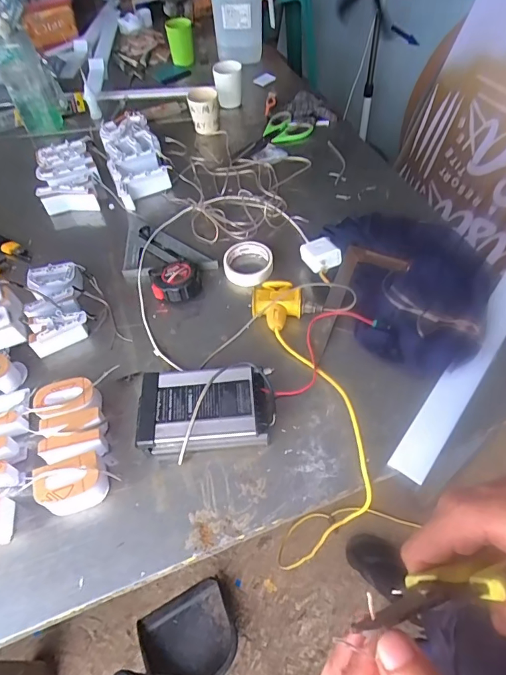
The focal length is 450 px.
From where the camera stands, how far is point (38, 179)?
3.383 ft

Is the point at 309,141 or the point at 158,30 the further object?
the point at 158,30

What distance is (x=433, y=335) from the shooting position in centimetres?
69.9

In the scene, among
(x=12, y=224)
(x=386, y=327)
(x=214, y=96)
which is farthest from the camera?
(x=214, y=96)

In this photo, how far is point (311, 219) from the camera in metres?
0.92

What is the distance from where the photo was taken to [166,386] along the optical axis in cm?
65.1

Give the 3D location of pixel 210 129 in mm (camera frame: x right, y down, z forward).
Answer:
(-112, -544, 1174)

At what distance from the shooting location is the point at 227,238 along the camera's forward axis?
0.91 metres

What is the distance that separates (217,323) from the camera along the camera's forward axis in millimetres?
781

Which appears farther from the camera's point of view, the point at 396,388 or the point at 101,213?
the point at 101,213

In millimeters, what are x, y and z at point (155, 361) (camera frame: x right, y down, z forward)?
(-162, 40, 749)

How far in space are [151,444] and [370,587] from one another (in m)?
0.89

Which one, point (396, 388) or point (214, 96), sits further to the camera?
point (214, 96)

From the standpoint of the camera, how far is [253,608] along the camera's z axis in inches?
46.27

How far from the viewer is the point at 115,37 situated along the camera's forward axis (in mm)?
1671

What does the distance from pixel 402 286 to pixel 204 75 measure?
1.18 m

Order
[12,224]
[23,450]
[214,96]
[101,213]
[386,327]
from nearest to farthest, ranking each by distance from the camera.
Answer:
[23,450] → [386,327] → [12,224] → [101,213] → [214,96]

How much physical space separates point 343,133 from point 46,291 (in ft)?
2.68

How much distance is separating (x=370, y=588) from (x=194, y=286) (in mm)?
936

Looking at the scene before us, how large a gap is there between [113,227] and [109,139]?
270 millimetres

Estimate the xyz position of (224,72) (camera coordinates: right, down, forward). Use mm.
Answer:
(-79, -743, 1261)

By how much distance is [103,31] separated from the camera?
156.7 cm

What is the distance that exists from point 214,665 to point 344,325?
92.8 centimetres
